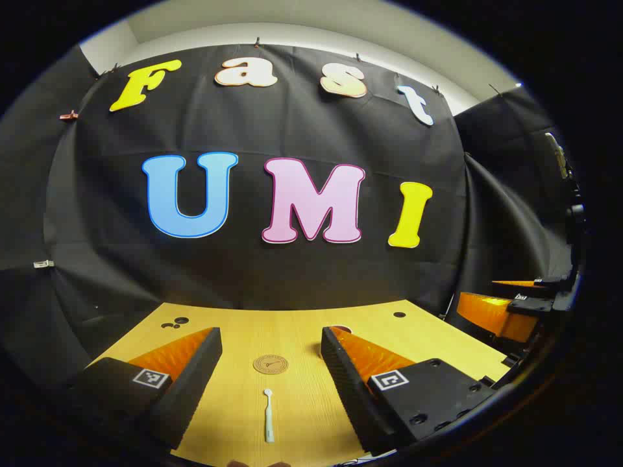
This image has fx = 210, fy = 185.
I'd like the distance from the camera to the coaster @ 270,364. The coaster @ 270,364 sits about 418 mm away.
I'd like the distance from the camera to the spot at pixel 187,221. The spot at pixel 187,221 sits about 582 mm away.
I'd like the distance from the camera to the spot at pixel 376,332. The spot at pixel 376,332 sits about 584 mm away.
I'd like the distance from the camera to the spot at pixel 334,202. The spot at pixel 334,202 sits about 713 mm away.
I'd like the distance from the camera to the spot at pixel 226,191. The spot at pixel 226,191 sits about 605 mm away.
